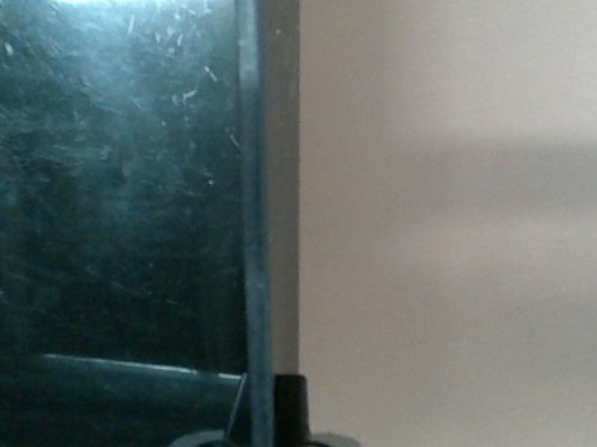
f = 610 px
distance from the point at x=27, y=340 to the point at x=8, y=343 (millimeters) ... 8
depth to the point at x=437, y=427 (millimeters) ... 279
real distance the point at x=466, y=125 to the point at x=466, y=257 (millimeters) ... 57
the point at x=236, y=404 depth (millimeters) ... 149
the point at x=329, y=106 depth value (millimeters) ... 251
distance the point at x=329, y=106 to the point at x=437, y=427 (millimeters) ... 154
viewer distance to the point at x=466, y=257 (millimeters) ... 259
